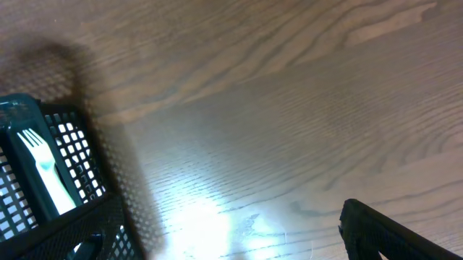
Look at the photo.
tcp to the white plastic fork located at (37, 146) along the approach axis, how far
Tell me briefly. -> Close to 0.184m.
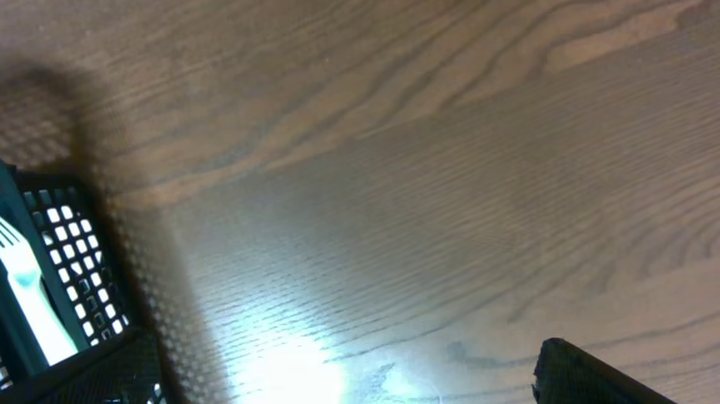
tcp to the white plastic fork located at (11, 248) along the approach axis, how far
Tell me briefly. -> Close to 0.183m.
